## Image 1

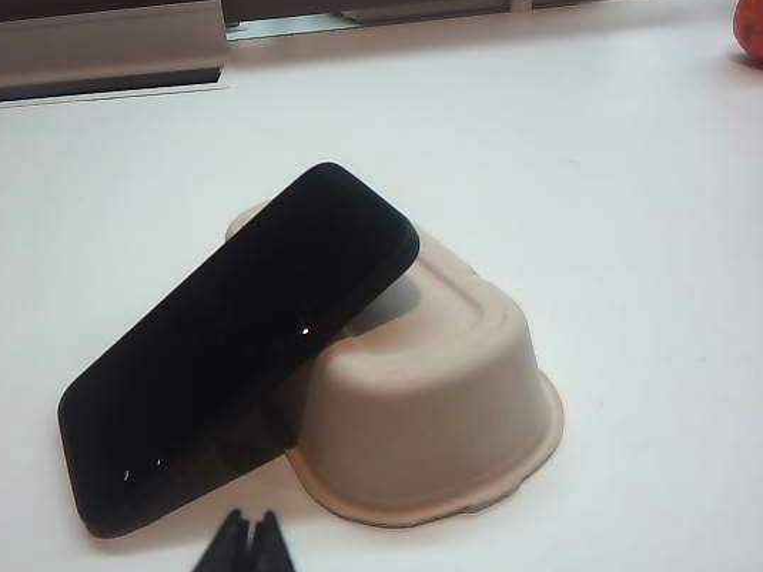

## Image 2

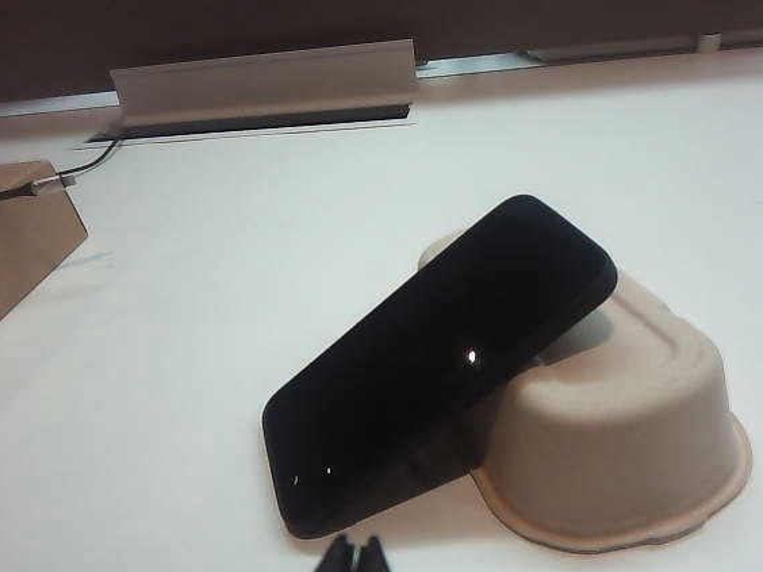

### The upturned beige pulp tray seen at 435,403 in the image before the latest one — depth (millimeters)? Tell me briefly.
Looks like 222 mm.

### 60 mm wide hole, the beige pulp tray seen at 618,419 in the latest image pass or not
nope

